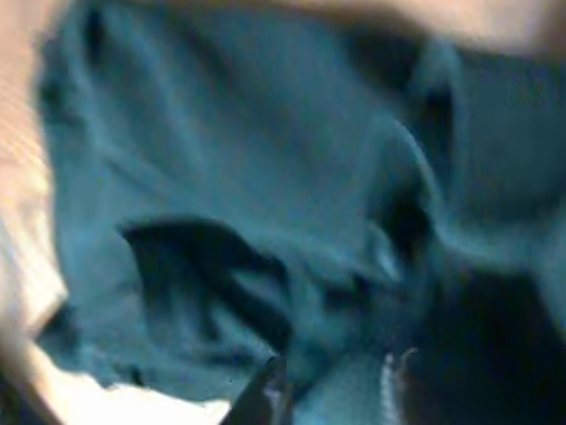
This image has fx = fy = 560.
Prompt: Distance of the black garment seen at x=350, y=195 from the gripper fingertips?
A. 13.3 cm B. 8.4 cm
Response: B. 8.4 cm

